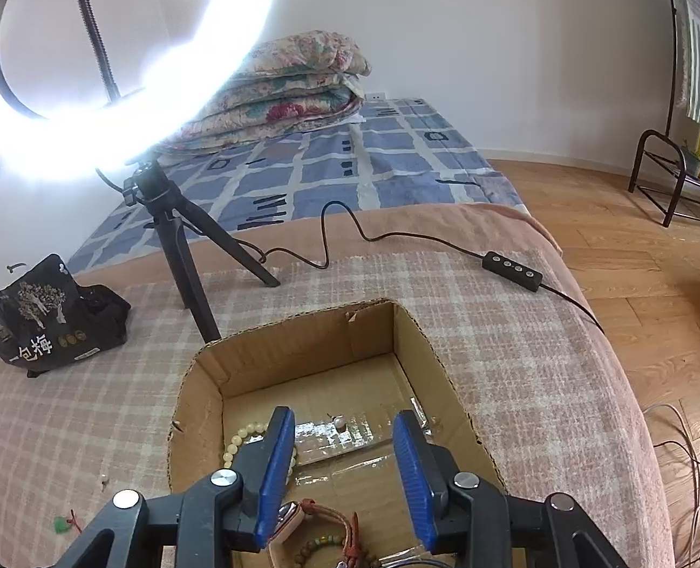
depth of pixel (233, 177)
Answer in centimetres. Roughly is fine.
=> Approx. 72 centimeters
Report the depth value at pixel (464, 420). Answer in centimetres. Roughly is fine.
=> Approx. 17 centimeters
what depth is pixel (371, 145) at
Answer in centimetres. Roughly is fine.
=> Approx. 75 centimeters
What depth would a depth sensor at the camera report for pixel (306, 390) in centimetres? Roughly is fine.
=> Approx. 25 centimeters
From where this photo was taken, how far away is pixel (555, 286) in centimetres? Roughly is fine.
=> Approx. 31 centimeters
